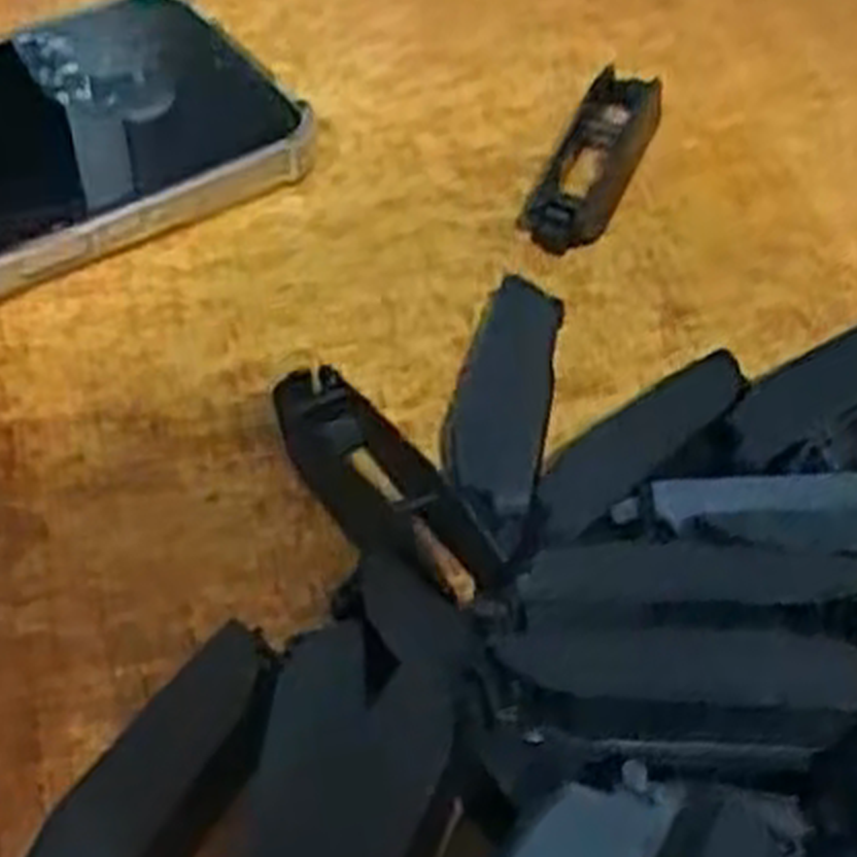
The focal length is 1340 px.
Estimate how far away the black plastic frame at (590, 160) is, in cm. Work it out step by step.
Endpoints: (643, 78), (545, 253)
True size ≈ 5.2 cm
Size in pixels = √((643 − 545)² + (253 − 78)²) = 201 px
Depth = focal length × true size ÷ size in pixels = 1340 × 5.2 ÷ 201 = 34.7 cm
